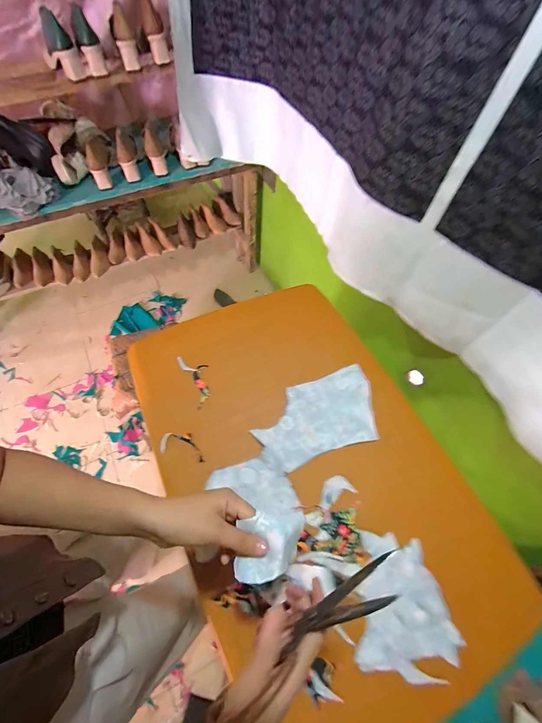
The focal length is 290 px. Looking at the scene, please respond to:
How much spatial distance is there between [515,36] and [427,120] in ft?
0.41

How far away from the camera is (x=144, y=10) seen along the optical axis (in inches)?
36.07

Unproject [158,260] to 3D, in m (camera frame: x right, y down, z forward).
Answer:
(-0.641, -0.557, 1.645)

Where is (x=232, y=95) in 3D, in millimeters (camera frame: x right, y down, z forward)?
(-138, -913, 1054)

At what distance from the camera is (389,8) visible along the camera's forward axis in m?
0.54

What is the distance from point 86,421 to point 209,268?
39.93 inches

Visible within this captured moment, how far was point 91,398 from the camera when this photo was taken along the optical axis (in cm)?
125.6

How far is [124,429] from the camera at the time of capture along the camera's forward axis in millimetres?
1196

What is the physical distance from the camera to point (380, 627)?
0.41 metres

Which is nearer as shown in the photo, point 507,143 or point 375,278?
point 507,143

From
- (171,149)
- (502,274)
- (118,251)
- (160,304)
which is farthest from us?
(160,304)

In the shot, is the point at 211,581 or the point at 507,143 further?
the point at 507,143

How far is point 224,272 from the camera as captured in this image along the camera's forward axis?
1677 mm

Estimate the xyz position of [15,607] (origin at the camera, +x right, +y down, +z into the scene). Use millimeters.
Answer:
(-207, 199, 214)

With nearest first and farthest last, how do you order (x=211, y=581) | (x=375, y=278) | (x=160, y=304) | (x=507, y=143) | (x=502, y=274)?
(x=211, y=581), (x=507, y=143), (x=502, y=274), (x=375, y=278), (x=160, y=304)

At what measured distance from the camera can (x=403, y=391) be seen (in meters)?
0.92

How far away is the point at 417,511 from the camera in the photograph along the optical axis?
819 millimetres

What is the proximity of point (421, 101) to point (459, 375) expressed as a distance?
612 millimetres

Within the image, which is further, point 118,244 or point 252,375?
point 118,244

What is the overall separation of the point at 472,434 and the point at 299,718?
2.428 ft

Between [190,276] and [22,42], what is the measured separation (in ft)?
3.15

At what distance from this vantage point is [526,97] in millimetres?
447

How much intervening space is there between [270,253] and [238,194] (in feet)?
1.10
